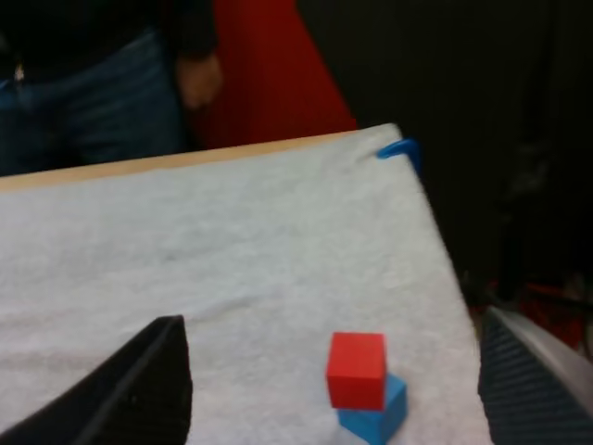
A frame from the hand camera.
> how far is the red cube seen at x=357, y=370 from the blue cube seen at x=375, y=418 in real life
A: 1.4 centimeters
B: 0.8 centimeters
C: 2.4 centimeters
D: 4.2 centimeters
D: 4.2 centimeters
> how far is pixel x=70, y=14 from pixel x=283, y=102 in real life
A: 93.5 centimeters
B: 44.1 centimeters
B: 44.1 centimeters
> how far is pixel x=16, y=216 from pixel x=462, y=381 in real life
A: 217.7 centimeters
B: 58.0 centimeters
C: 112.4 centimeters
B: 58.0 centimeters
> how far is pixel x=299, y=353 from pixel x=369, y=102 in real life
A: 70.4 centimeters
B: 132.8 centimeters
A: 70.4 centimeters
